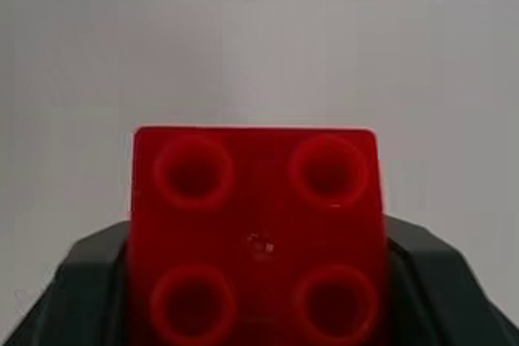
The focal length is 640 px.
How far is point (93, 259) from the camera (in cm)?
7.4
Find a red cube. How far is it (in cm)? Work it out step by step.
Pixel: (257, 257)
Opposite edges: (127, 253), (386, 253)
Size in the image = 386 - 127 = 259 px
Physical size: about 3.1 cm
Distance from the camera = focal length * physical size / size in the image = 640 * 3.1 / 259 = 7.7 cm
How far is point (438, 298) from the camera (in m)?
0.069
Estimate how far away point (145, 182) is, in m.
0.079
